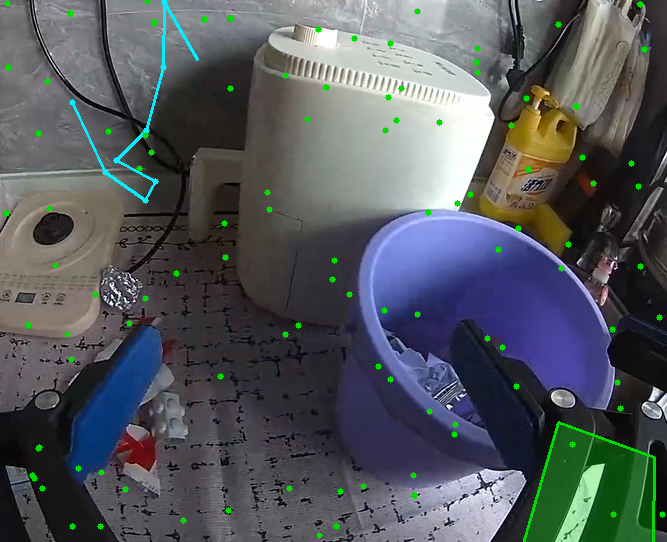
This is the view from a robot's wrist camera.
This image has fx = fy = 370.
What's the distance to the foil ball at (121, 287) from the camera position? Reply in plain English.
Roughly 31.3 cm.
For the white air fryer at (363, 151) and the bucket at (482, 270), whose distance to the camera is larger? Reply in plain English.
The bucket.
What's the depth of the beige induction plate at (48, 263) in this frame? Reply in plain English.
31.3 cm.
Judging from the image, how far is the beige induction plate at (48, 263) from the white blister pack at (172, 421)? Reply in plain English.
That's roughly 22.8 cm.
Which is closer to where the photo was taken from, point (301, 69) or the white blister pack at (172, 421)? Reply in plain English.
Point (301, 69) sits closer.
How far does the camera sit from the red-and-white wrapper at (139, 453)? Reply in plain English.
Approximately 23.8 cm.
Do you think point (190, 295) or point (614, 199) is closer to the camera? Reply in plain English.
Closer: point (190, 295)
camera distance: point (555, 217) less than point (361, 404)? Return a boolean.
False
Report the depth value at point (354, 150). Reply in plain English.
Its depth is about 23.9 cm.
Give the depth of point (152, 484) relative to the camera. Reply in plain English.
Somewhere near 22.6 cm.
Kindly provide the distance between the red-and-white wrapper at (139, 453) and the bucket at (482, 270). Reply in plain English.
The distance is about 32.5 cm.
